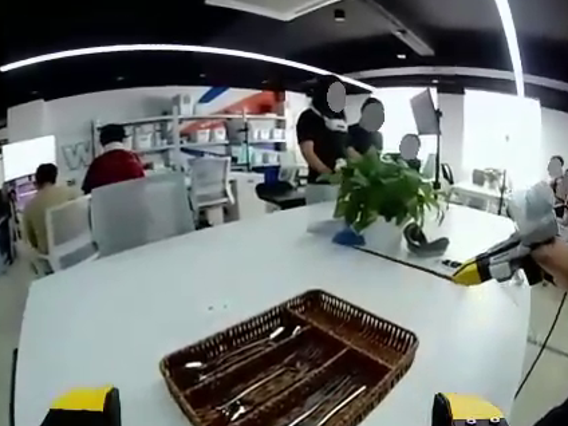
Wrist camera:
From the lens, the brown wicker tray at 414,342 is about 398mm away.
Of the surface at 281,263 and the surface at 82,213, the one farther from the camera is the surface at 82,213.
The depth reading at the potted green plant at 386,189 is 803mm.
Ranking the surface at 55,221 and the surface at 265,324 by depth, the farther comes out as the surface at 55,221.
